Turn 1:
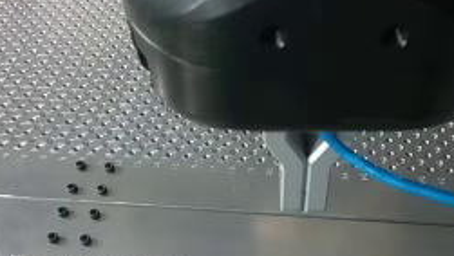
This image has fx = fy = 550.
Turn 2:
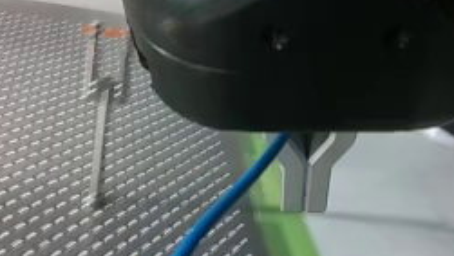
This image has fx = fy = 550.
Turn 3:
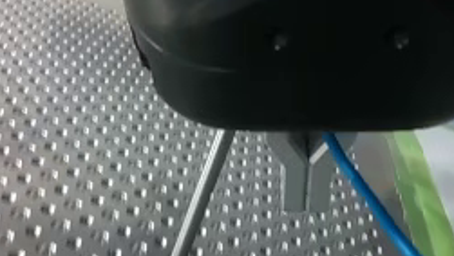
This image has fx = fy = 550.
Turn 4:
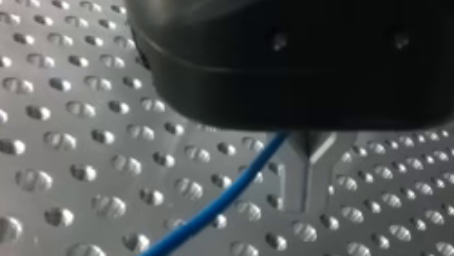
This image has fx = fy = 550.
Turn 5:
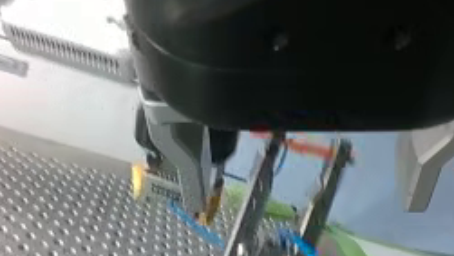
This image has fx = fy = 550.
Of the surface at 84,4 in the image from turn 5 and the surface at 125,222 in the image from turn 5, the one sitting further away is the surface at 125,222 in the image from turn 5.
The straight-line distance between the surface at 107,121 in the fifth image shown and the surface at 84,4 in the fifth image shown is 835 millimetres.
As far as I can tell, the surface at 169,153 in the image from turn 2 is 591 millimetres from the camera.
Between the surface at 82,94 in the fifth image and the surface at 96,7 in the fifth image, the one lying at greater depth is the surface at 82,94 in the fifth image.
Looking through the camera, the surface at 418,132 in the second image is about 815 millimetres away.
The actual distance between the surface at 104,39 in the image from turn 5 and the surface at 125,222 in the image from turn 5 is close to 250 millimetres.
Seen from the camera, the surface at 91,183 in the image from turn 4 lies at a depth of 155 millimetres.
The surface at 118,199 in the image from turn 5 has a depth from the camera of 536 millimetres.
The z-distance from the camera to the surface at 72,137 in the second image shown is 581 millimetres.
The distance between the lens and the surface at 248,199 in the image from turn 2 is 554 millimetres.
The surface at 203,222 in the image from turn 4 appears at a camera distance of 158 millimetres.
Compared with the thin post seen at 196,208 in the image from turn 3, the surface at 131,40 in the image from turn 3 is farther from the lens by 308 millimetres.
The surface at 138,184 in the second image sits 536 millimetres from the camera.
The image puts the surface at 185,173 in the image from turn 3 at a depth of 368 millimetres.
